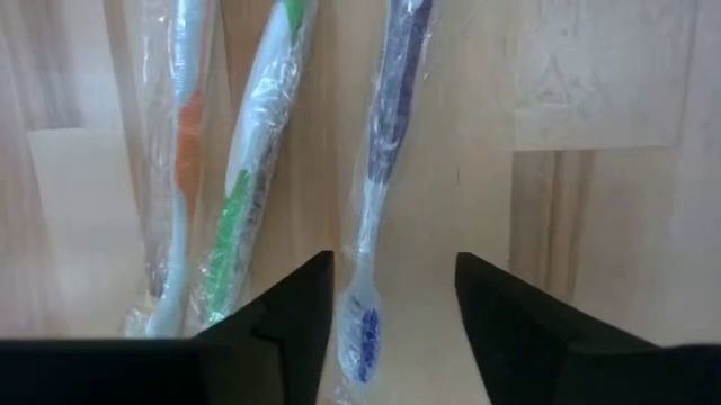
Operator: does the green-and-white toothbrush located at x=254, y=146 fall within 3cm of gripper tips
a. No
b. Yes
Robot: a
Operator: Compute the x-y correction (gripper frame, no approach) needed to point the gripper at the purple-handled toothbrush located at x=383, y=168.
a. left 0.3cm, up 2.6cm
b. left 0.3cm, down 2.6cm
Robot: a
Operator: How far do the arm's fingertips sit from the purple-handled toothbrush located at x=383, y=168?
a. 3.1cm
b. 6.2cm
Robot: a
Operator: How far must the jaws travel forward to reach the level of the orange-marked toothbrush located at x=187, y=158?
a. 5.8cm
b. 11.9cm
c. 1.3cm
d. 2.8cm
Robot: d
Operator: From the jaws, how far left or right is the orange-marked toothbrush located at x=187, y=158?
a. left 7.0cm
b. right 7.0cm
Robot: a
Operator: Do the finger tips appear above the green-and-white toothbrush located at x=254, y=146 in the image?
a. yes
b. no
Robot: b
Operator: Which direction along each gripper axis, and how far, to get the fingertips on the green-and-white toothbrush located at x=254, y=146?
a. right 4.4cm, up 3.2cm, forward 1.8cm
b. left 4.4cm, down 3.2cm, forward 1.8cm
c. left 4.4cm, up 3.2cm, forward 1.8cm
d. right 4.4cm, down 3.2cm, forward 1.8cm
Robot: c
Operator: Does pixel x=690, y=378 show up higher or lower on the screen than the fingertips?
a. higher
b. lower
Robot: b
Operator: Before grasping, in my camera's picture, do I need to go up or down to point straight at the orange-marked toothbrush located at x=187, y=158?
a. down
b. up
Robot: b
